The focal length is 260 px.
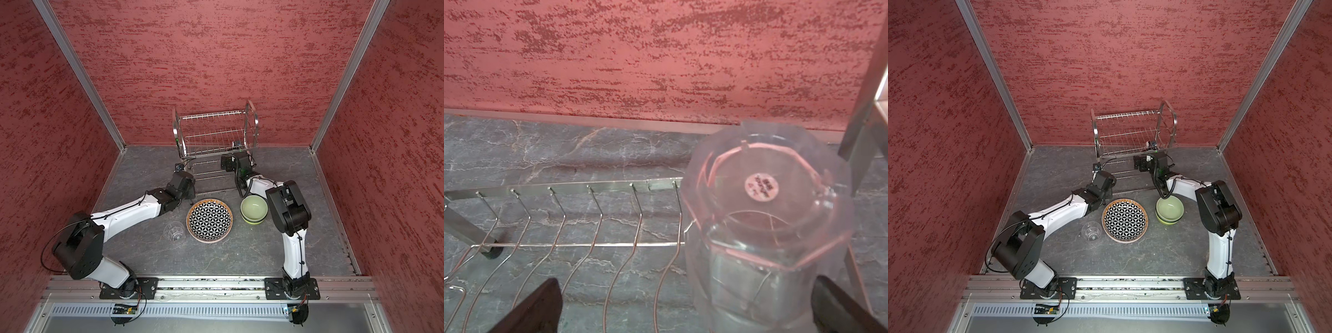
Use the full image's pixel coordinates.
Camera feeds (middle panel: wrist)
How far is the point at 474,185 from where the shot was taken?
1.152ft

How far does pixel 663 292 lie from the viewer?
226 millimetres

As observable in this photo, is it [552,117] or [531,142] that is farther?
[552,117]

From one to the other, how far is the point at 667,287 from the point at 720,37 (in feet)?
0.737

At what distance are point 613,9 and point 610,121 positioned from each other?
6.36 inches

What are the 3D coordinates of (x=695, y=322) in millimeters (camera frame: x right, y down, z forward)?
(24, 113, 208)

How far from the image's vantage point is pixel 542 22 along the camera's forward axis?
0.299m

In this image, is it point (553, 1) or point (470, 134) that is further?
point (470, 134)

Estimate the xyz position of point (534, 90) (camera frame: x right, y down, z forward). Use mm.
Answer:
(-201, -112, 406)

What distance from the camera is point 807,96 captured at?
273 millimetres

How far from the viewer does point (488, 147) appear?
0.392 metres

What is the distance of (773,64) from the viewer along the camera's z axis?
0.256m

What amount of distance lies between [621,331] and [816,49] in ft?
0.945

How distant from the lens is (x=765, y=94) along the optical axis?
0.287 m

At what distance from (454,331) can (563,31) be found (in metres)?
0.294

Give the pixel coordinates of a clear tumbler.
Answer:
(768, 226)

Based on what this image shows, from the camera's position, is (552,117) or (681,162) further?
(552,117)

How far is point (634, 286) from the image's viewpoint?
0.235 meters
